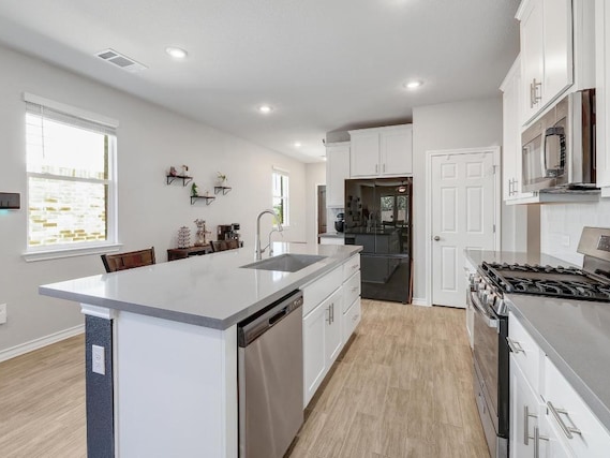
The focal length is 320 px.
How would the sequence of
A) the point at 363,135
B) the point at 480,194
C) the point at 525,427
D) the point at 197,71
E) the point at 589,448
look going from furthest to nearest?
1. the point at 363,135
2. the point at 480,194
3. the point at 197,71
4. the point at 525,427
5. the point at 589,448

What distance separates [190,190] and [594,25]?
4304 millimetres

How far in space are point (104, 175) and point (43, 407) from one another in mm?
2351

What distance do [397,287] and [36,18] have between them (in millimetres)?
4418

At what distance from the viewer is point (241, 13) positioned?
2232 millimetres

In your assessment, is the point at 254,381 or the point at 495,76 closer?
the point at 254,381

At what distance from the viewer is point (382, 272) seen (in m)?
4.42

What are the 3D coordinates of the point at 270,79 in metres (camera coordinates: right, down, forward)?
(-0.36, -1.54, 3.32)

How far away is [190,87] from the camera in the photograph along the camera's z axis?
3.47 meters

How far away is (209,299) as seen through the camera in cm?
129

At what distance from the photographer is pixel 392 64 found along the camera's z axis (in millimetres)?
3032

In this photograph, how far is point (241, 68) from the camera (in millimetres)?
3050

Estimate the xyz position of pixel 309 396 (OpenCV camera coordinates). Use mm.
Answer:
(25, 997, 1914)

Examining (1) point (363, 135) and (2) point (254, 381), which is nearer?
(2) point (254, 381)

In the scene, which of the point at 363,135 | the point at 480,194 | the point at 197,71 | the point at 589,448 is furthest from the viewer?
the point at 363,135

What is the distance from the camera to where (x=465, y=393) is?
7.21 ft

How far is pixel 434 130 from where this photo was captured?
4.17m

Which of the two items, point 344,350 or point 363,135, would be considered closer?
point 344,350

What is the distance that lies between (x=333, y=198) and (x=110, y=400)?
433cm

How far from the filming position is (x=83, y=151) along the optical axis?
330 cm

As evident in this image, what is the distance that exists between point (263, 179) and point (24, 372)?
467cm

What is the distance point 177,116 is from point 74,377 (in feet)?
10.8

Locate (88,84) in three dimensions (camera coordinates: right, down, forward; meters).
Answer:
(-2.24, -1.49, 3.27)
